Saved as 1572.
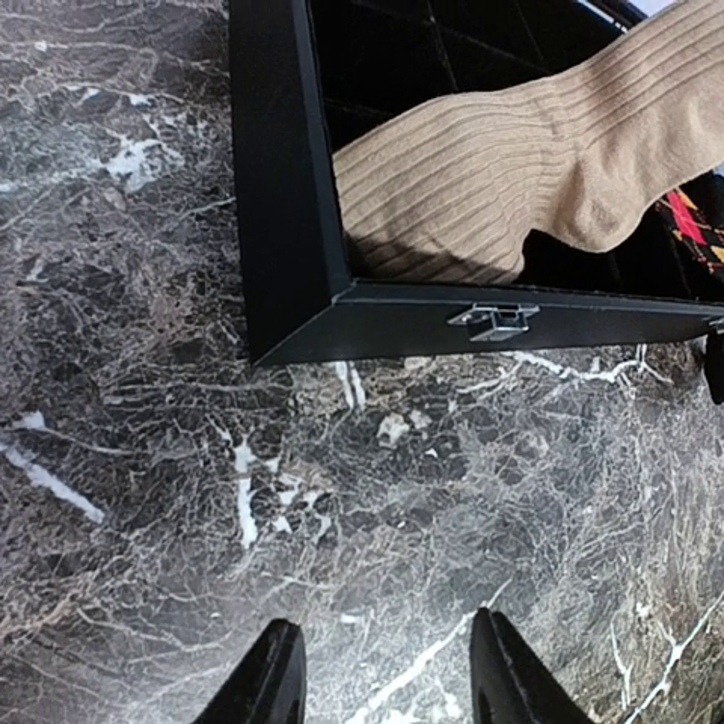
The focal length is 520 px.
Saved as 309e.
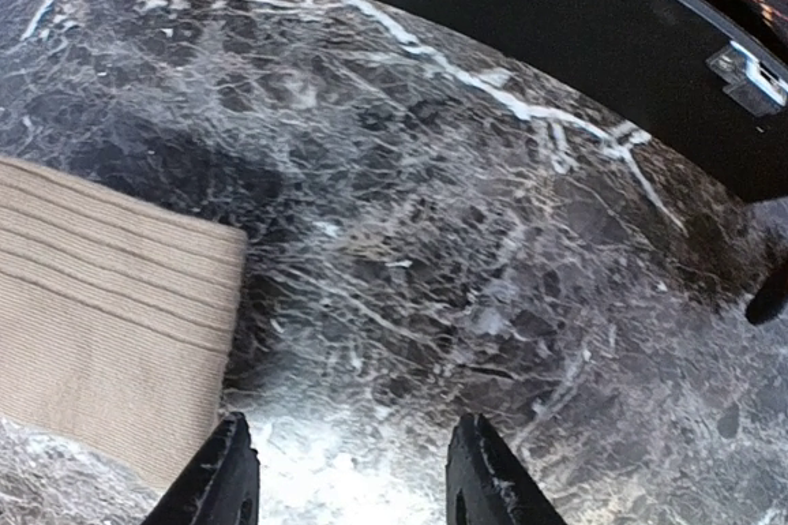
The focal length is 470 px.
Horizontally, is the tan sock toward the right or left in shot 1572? Right
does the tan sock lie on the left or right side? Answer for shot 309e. Left
